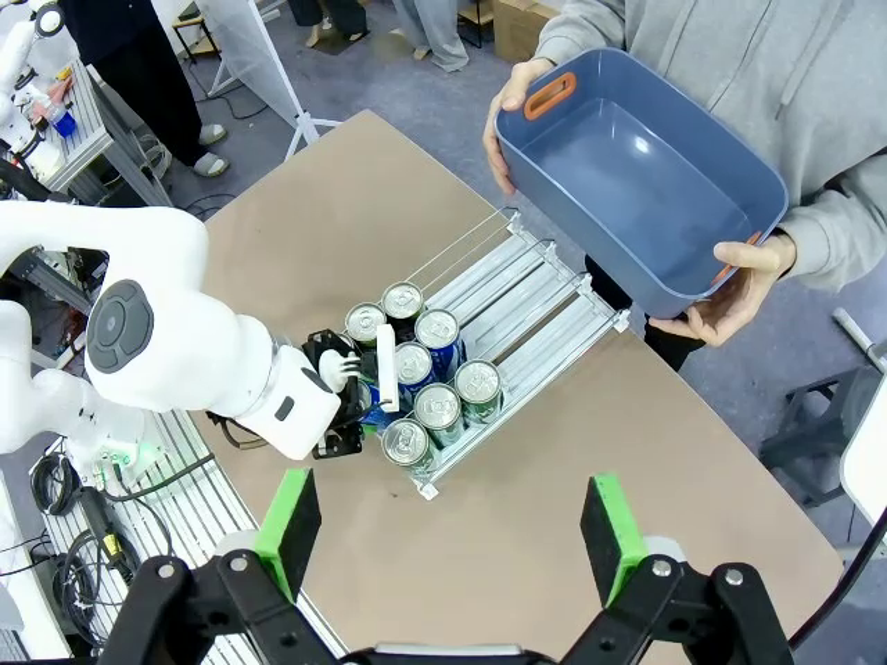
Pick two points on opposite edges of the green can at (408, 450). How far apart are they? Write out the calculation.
Actual size ≈ 4.7 cm
Opposite edges: (399, 465), (423, 429)
Apparent size = √((423 - 399)² + (465 - 429)²) = 43 px
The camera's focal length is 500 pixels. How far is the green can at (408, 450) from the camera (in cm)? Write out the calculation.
Distance = focal length · actual size / apparent size = 500 · 4.7 / 43 = 54.7 cm
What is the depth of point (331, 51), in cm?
235.7
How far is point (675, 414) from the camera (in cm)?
64.6
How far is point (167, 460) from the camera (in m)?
0.84
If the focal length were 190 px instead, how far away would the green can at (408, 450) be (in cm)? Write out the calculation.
Distance = focal length · actual size / apparent size = 190 · 4.7 / 43 = 20.8 cm
